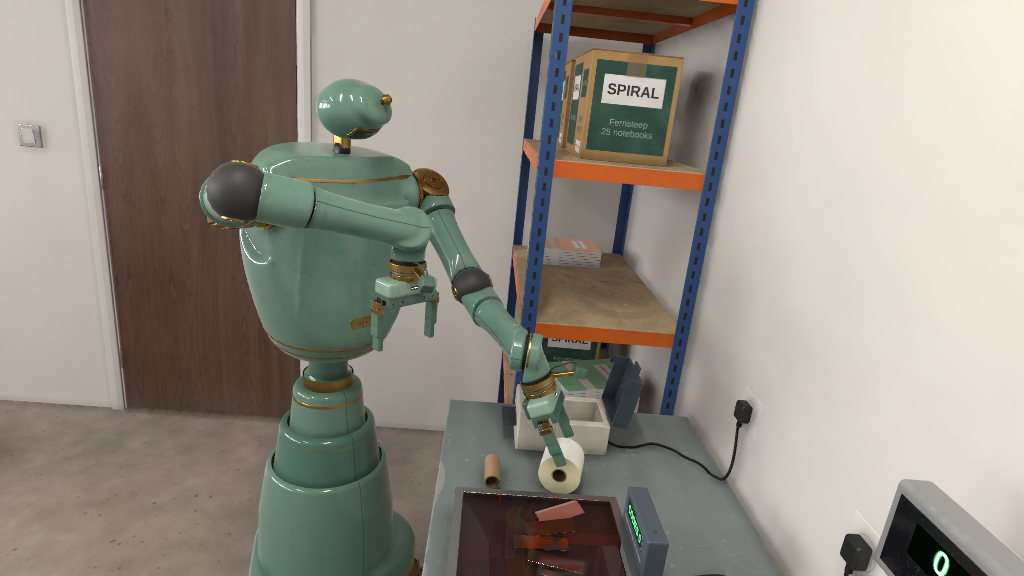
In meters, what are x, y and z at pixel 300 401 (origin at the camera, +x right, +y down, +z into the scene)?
(-0.528, 0.283, 1.468)

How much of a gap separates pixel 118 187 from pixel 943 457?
2787mm

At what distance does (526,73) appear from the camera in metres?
2.308

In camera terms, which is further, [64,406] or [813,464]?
[64,406]

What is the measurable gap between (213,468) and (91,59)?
1.653 metres

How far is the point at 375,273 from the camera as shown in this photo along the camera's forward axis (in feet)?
4.531

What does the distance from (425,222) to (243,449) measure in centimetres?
190.7

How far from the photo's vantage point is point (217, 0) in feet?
7.238

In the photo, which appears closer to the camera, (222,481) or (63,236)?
(222,481)

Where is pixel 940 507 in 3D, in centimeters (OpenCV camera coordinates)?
(38.4, 19.6, 52.6)

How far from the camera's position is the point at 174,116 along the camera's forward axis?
2.325 m

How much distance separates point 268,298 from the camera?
1.279 metres

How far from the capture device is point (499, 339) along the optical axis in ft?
3.894

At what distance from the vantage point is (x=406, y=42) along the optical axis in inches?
89.14

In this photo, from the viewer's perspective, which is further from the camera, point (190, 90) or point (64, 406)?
point (64, 406)

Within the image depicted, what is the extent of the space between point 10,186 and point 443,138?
5.808 feet

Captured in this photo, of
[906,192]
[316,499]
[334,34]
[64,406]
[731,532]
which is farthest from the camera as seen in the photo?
[64,406]

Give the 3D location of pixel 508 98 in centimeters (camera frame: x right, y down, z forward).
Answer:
(-1.4, -75.2, 233.4)

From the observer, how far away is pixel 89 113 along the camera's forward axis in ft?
7.550

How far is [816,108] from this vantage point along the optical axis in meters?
1.058

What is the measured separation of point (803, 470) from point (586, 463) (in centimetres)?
44.1

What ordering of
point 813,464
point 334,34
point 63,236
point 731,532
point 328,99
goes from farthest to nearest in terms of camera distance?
point 63,236 → point 334,34 → point 328,99 → point 731,532 → point 813,464

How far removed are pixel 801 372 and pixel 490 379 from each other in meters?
1.791
